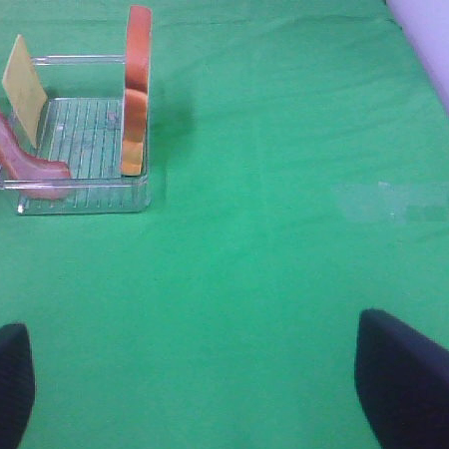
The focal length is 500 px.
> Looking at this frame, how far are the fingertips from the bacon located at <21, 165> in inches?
14.6
